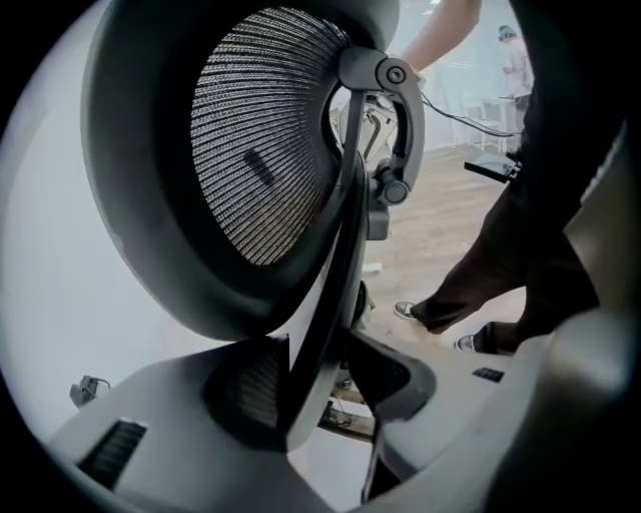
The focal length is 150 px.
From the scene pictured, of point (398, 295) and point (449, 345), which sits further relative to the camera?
point (398, 295)

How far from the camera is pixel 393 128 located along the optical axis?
22.0 cm

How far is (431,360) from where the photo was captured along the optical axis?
645 mm

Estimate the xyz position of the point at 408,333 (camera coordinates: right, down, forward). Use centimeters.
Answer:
(55.1, 48.6, 81.9)

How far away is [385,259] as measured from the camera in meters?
1.257

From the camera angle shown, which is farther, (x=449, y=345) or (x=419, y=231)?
(x=419, y=231)

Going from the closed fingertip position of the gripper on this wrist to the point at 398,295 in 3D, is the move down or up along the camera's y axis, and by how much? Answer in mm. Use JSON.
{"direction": "down", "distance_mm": 226}

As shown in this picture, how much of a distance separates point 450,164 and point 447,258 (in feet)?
5.040

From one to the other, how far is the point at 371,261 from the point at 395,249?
0.235m

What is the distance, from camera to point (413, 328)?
820 millimetres

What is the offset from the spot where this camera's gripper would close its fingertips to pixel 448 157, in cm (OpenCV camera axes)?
(178.4, -144.8, 141.3)

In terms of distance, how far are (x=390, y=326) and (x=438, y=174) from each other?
73.41 inches

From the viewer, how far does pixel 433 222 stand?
3.807 ft

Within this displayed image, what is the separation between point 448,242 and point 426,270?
0.302 meters

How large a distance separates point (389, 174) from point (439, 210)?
1347mm

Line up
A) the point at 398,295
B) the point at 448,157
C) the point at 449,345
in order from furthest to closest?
the point at 448,157 > the point at 398,295 > the point at 449,345

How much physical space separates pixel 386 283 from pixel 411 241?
0.438 metres

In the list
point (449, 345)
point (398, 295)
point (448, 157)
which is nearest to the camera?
point (449, 345)

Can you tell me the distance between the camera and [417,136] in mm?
218

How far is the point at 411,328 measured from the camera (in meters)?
0.827

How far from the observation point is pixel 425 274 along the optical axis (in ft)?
3.181

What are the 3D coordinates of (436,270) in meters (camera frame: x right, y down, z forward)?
(0.830, 0.098, 0.934)

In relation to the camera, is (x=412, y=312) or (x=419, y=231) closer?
(x=412, y=312)

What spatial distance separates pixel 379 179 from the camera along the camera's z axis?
0.305 metres

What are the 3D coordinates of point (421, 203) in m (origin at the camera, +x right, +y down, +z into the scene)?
(1.049, -0.552, 1.368)

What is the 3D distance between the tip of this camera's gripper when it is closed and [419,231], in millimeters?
1418
